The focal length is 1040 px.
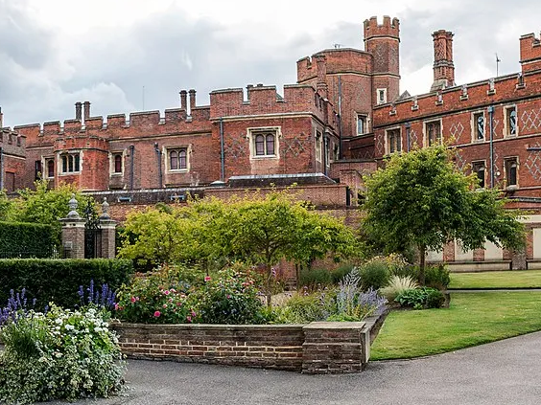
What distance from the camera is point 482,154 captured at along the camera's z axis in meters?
50.8

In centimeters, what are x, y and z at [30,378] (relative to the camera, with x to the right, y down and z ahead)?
(-232, 172, 992)

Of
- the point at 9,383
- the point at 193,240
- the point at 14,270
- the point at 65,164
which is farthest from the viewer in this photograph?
the point at 65,164

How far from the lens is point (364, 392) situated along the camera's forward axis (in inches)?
447

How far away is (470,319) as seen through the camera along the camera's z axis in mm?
19994

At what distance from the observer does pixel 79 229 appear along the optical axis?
86.7 ft

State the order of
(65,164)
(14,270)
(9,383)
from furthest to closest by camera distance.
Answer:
(65,164), (14,270), (9,383)

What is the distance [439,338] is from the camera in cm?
1654

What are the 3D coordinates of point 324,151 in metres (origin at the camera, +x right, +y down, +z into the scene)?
(2.40, -2.41, 50.93)

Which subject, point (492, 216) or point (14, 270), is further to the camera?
point (492, 216)

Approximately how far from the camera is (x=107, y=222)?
27824 mm

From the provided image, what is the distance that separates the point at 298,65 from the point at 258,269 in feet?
110

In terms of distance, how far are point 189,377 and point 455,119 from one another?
4142 centimetres

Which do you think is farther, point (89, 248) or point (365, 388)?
point (89, 248)

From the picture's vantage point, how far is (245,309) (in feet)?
44.7

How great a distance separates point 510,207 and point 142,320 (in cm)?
3173

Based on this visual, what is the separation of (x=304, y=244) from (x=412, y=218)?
9.29 ft

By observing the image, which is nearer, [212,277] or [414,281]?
[212,277]

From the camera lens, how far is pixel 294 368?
1270 cm

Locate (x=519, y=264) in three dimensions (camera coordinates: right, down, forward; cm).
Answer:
(875, 226, 4029)

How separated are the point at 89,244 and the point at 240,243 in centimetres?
466

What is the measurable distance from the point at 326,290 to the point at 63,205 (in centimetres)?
1496

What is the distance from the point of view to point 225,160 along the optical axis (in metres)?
48.1
